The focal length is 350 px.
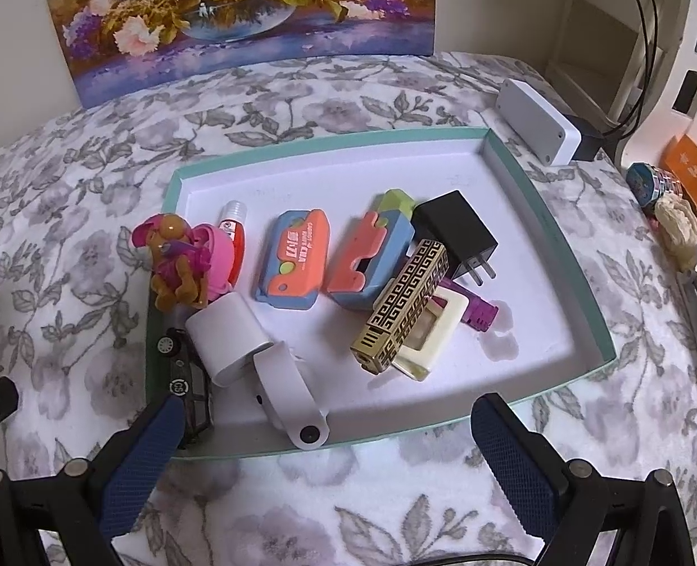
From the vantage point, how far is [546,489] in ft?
0.194

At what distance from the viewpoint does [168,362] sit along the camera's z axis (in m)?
0.180

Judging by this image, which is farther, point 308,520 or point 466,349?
point 466,349

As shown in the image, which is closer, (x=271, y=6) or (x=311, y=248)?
(x=311, y=248)

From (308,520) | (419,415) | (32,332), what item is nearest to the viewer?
(308,520)

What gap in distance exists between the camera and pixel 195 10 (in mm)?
342

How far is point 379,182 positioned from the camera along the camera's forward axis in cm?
28.3

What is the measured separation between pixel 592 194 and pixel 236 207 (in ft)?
1.142

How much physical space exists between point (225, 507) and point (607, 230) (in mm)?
389

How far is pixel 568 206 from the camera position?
0.279m

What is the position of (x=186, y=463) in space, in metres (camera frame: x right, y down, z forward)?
(-0.098, 0.111, 0.174)

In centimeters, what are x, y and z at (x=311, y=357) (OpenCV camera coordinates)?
(-2.2, 4.6, 20.9)

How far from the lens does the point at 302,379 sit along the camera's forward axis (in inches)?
6.17

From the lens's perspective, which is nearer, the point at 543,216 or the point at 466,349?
the point at 466,349

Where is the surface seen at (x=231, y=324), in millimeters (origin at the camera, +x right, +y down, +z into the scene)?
(-67, 24, 191)

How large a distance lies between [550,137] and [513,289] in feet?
0.602

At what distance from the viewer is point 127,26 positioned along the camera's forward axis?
0.332 metres

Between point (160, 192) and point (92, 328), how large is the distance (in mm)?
145

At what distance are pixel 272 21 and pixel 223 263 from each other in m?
0.401

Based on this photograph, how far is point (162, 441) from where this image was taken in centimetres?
8.2

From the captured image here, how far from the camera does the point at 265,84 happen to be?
375 mm

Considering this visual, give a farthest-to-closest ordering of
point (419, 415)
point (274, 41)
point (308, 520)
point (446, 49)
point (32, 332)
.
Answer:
1. point (446, 49)
2. point (274, 41)
3. point (32, 332)
4. point (419, 415)
5. point (308, 520)

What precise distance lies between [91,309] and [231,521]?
0.201 metres
